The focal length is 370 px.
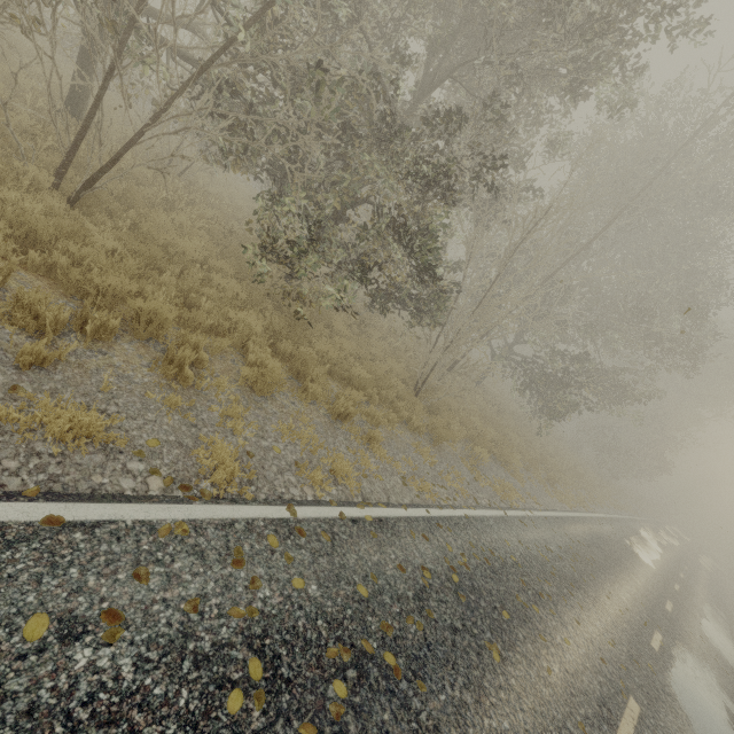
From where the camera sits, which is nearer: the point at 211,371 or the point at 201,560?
the point at 201,560

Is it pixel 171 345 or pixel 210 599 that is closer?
pixel 210 599

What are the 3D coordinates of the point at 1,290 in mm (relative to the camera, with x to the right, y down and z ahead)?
(-4203, -878, 4223)

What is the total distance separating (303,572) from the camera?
12.3 ft

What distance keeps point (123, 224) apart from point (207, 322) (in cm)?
309

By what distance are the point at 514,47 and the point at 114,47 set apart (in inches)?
432

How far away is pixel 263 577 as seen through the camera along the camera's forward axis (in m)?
3.41

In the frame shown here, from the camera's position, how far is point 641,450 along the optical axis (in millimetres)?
30109

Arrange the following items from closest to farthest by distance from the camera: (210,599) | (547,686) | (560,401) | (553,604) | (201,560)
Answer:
1. (210,599)
2. (201,560)
3. (547,686)
4. (553,604)
5. (560,401)

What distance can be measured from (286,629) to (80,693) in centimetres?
148

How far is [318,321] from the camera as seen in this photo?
35.9 feet

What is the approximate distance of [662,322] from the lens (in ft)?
60.3

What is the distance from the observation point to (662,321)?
1836 centimetres

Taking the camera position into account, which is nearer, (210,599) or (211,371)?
(210,599)

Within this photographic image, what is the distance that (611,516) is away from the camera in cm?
1981

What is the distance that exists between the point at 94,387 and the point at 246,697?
335cm

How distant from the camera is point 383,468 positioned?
23.2 feet

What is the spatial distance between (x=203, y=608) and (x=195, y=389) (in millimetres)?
3003

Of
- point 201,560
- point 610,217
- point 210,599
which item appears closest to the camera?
point 210,599

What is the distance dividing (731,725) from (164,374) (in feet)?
45.1

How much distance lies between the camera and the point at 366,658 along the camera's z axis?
3.44 metres

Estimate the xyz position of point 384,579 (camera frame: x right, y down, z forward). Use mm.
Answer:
(215, 2575, 4441)

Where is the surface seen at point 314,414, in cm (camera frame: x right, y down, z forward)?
(-98, 89, 690)
